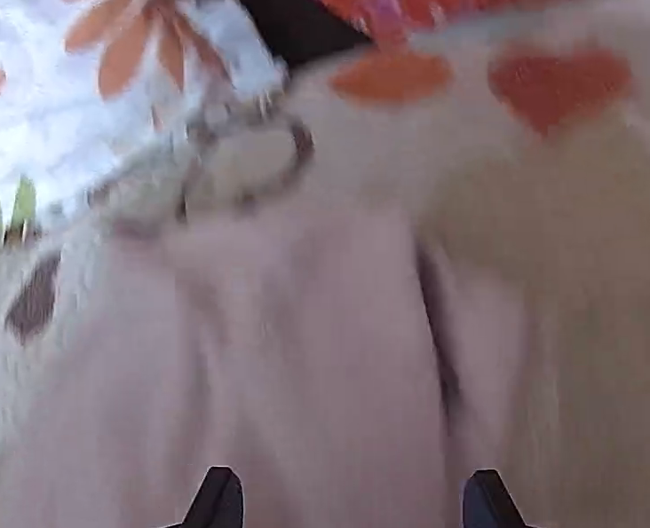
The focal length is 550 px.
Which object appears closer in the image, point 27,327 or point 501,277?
point 501,277

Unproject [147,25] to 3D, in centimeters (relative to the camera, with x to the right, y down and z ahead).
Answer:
(-12.9, -17.8, 36.0)

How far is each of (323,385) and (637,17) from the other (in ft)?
1.042

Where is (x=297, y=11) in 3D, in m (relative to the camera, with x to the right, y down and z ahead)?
(-0.025, -0.211, 0.420)

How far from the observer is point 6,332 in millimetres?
377

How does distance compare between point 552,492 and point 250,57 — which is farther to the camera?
point 250,57

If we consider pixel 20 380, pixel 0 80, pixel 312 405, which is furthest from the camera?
pixel 0 80

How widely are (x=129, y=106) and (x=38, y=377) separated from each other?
0.685 ft

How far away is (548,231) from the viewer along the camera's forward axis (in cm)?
22.5

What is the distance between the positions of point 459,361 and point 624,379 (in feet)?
0.208

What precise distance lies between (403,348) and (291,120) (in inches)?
8.51

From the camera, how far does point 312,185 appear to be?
305 millimetres

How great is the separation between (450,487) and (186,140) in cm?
32.2

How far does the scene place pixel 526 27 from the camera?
1.106 ft

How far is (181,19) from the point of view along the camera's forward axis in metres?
0.381

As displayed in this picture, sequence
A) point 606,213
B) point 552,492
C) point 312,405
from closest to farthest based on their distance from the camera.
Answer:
1. point 552,492
2. point 312,405
3. point 606,213

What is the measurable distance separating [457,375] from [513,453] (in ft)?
0.118

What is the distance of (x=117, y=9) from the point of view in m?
0.350

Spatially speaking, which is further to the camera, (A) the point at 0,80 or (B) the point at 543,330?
(A) the point at 0,80

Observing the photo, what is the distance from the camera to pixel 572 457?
16.6 centimetres

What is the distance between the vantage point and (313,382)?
19.8 cm

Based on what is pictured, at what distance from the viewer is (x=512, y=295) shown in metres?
0.213

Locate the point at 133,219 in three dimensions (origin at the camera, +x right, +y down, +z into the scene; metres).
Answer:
(-0.136, -0.034, 0.374)
